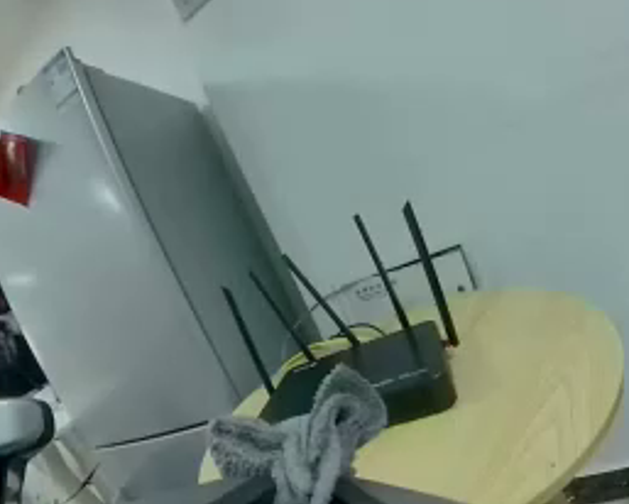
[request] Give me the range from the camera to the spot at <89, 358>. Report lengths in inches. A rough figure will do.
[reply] 29 in
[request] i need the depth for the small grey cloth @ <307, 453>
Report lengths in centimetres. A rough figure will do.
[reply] 10 cm
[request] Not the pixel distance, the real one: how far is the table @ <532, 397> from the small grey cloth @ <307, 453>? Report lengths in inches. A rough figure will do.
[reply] 12 in
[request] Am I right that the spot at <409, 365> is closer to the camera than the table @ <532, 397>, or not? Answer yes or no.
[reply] no
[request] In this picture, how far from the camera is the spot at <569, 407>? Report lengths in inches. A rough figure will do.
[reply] 11 in
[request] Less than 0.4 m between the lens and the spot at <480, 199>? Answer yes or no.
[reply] no
